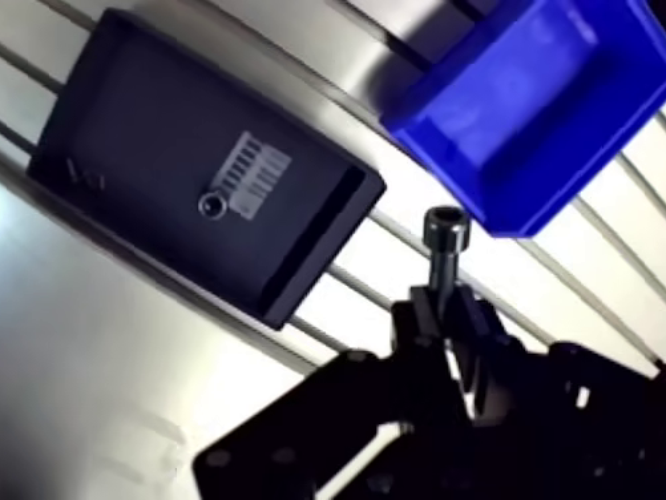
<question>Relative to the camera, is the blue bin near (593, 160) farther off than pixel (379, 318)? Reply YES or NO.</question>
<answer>NO</answer>
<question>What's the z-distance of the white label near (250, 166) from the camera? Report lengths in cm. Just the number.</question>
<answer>32.7</answer>
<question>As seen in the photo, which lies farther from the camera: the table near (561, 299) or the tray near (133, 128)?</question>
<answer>table</answer>
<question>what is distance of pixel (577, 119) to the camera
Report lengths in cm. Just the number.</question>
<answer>31.0</answer>
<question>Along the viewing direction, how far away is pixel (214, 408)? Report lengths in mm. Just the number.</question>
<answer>390</answer>
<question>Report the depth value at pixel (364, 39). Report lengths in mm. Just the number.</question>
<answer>305</answer>
